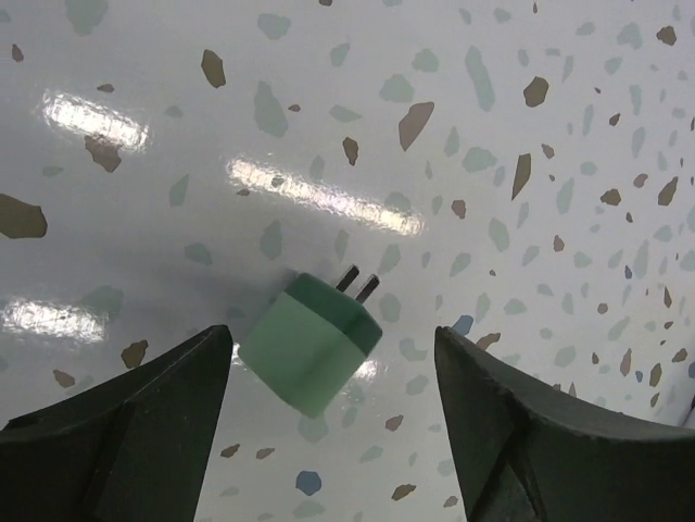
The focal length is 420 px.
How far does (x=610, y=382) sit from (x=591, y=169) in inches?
6.02

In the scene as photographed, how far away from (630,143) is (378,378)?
21.8 cm

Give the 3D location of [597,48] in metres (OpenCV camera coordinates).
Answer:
(0.142, -0.126, 0.243)

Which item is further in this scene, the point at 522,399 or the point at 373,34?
the point at 373,34

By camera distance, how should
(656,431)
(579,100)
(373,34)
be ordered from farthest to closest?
1. (579,100)
2. (373,34)
3. (656,431)

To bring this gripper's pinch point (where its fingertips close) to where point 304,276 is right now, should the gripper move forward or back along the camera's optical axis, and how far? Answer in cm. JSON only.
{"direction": "forward", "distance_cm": 4.0}

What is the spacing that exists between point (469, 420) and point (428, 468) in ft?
0.523

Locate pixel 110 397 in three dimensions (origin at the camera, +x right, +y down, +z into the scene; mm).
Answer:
(-50, 27, 86)

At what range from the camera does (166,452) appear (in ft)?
0.318

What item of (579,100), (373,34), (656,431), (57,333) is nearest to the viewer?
(656,431)

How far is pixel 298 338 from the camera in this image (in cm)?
17.0

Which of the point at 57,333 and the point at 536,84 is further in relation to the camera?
the point at 536,84

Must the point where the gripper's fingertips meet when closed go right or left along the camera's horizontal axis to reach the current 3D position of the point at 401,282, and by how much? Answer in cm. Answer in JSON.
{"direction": "right", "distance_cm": 3.2}

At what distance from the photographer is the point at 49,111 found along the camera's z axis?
146mm

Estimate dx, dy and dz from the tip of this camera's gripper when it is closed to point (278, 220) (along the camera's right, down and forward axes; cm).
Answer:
(-2.5, -4.4, 3.6)

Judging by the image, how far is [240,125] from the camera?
172mm

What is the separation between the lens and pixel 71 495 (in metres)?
0.065

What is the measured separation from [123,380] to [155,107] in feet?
0.357

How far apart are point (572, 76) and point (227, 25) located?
190 mm

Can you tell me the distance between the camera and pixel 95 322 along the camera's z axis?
6.39 inches

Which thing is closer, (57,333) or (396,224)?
(57,333)

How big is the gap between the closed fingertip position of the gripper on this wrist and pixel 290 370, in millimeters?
32

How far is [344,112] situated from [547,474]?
0.164m

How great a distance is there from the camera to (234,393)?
18.9 centimetres

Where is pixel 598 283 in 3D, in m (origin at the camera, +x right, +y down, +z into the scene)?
(0.161, 0.012, 0.276)

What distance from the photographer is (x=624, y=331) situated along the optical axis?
0.971 feet

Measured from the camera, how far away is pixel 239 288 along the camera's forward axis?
7.19 inches
